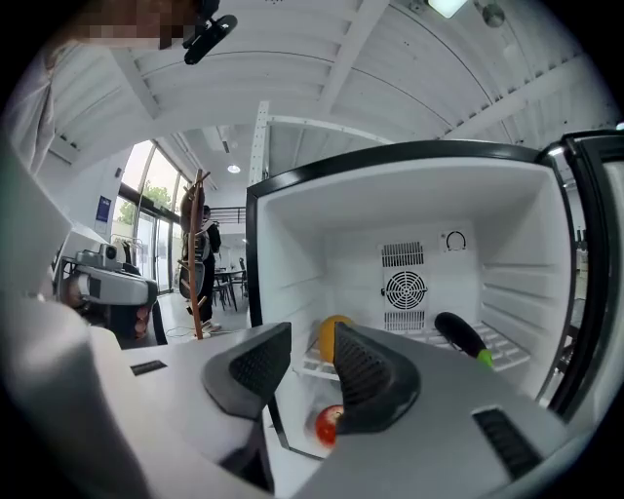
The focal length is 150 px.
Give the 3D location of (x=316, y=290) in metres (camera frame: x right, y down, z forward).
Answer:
(0.009, 0.085, 0.288)

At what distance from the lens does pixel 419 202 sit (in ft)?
0.549

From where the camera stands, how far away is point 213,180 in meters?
5.344

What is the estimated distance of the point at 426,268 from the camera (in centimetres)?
25.9

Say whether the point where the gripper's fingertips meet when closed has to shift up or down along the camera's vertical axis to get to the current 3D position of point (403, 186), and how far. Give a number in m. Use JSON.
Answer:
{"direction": "up", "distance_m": 0.118}

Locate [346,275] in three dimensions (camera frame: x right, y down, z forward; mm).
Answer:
(78, 61, 326)

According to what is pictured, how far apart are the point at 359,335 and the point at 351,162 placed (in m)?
0.143

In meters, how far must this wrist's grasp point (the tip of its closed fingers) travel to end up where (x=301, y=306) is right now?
0.127

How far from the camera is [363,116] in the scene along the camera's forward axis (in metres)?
1.368

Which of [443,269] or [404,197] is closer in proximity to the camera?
[404,197]

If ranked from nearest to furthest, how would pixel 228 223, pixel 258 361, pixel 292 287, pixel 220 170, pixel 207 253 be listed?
1. pixel 258 361
2. pixel 292 287
3. pixel 207 253
4. pixel 220 170
5. pixel 228 223

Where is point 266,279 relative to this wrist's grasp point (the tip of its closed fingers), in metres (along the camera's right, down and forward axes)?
(-0.045, -0.018, 0.056)

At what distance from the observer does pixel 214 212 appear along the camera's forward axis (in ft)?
19.057

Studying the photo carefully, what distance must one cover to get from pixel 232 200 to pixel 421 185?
7163 mm

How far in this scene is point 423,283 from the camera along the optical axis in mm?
257

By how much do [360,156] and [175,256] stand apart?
5.812m

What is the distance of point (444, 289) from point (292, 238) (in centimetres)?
31.9

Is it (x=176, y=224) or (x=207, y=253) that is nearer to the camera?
(x=207, y=253)

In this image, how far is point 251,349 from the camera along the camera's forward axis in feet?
0.201

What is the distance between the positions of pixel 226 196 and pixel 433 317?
7.359 meters

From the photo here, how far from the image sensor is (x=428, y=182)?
0.397ft

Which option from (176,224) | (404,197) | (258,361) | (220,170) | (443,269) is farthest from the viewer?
(220,170)

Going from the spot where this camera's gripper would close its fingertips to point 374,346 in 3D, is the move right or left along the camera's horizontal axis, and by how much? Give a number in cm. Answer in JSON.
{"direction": "right", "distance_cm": 3.9}

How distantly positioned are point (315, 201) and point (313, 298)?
7.23 inches

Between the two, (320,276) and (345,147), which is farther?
(345,147)

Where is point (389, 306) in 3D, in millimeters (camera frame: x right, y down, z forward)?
(165, 124, 282)

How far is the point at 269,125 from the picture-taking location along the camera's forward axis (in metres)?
0.588
